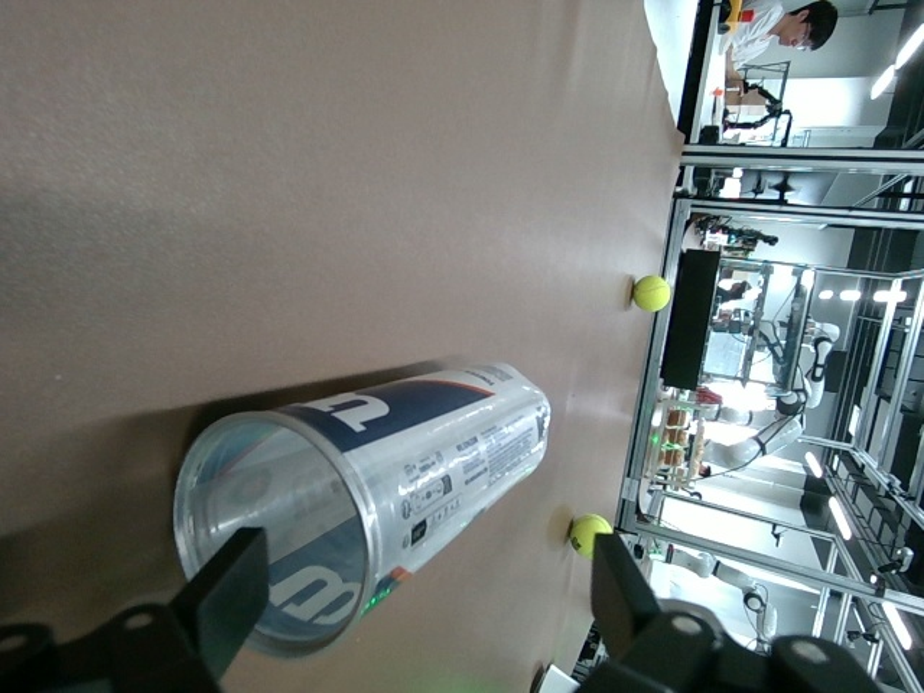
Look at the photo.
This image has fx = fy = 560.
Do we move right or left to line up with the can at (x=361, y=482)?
Left for the can at (x=361, y=482).
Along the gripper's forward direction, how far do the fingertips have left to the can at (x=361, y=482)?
1.0 cm forward.
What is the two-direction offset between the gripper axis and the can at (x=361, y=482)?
Move 2.2 cm left and 2.1 cm up.
